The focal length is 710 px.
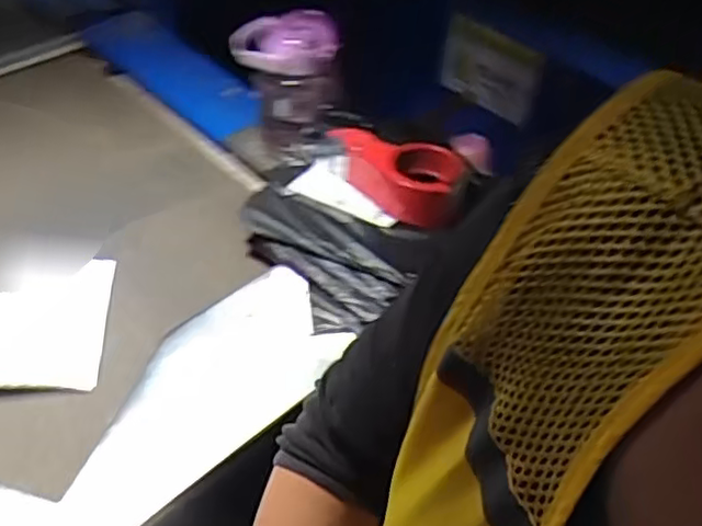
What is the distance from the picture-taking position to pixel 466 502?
30.4 centimetres

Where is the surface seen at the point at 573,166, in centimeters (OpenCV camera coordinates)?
(8.9, -3.9, 28.4)

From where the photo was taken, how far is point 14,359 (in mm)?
688

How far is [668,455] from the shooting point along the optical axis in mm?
238

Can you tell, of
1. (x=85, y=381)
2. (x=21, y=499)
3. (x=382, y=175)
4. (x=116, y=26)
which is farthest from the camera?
(x=116, y=26)

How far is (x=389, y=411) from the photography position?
0.39 metres

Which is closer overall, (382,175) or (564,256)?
(564,256)

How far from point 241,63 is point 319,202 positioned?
0.20m

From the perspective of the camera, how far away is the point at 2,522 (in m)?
0.61

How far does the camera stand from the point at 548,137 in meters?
1.25

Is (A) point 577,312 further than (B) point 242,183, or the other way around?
(B) point 242,183

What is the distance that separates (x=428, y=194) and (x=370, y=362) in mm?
400

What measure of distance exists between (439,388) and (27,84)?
0.94m

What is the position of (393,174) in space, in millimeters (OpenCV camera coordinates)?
(47, -98, 789)

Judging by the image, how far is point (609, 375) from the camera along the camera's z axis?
0.26 meters

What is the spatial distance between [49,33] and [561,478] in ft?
3.98

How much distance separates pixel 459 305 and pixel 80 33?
111.4 centimetres

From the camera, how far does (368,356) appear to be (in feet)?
1.39

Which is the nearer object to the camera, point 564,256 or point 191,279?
point 564,256

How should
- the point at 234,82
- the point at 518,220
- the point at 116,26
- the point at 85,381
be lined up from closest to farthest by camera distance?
the point at 518,220
the point at 85,381
the point at 234,82
the point at 116,26

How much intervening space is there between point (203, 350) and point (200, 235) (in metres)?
0.23

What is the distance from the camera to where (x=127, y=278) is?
2.682 ft

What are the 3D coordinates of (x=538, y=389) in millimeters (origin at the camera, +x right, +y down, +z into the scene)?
(74, 50, 282)
